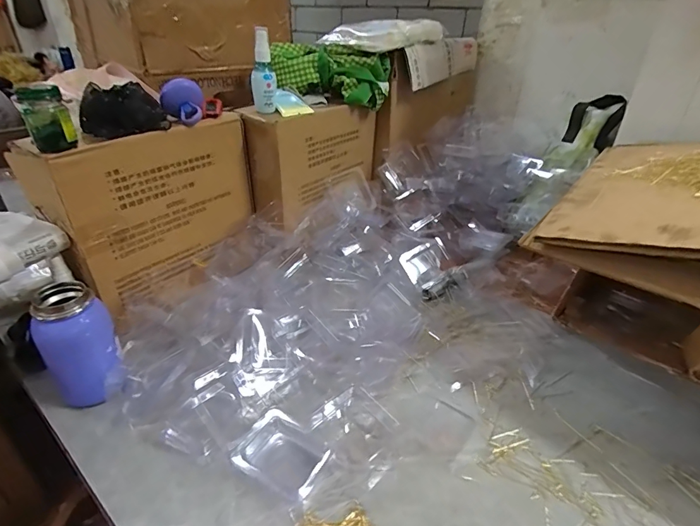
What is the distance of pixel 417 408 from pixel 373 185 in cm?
44.7

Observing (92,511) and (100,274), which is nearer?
(100,274)

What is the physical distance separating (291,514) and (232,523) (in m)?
0.056

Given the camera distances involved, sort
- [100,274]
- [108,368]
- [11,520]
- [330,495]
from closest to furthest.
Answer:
[330,495] → [108,368] → [100,274] → [11,520]

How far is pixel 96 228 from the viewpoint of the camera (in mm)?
517

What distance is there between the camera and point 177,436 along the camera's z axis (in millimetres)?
445

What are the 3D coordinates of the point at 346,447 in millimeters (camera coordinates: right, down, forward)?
(-4, 205, 444)

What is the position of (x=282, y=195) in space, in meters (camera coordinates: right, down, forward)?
(-0.116, -0.116, 0.677)

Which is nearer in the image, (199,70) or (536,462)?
(536,462)

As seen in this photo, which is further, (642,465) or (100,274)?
(100,274)

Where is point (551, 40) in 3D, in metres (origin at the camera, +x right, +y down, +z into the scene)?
(0.446, -0.493, 0.882)

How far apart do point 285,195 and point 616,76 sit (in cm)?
70.3

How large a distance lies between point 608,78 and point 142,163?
88.8 cm

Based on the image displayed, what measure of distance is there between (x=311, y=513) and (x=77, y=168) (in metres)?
0.465

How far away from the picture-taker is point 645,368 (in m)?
0.564

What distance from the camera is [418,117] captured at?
0.876 m

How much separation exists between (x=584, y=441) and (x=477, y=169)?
555mm

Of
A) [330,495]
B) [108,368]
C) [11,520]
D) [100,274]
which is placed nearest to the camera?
[330,495]

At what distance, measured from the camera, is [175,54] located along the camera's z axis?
704mm

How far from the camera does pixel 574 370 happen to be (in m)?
0.559

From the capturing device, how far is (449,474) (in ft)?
1.390

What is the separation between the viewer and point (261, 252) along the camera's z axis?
2.154 ft

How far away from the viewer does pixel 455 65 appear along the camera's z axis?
88.2 cm
